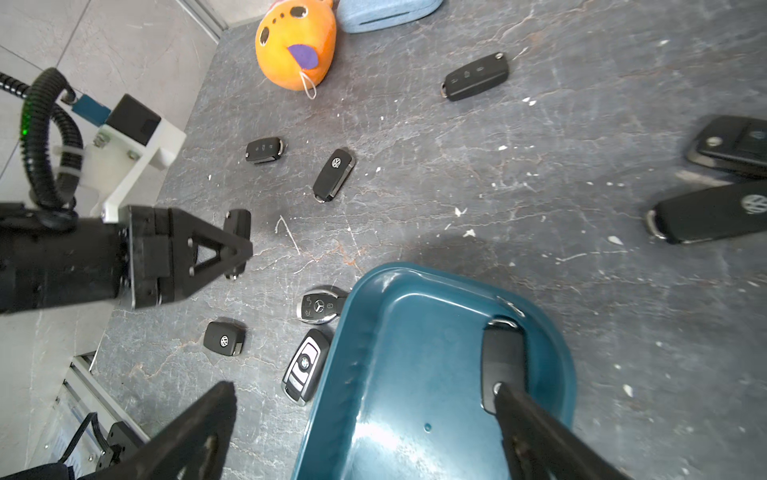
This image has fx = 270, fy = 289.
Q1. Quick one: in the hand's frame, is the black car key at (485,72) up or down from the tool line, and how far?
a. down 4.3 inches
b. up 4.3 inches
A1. b. up 4.3 inches

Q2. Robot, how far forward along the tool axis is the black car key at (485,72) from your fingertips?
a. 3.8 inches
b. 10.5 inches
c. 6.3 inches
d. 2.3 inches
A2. b. 10.5 inches

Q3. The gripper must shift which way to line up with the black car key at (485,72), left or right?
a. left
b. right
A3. b. right

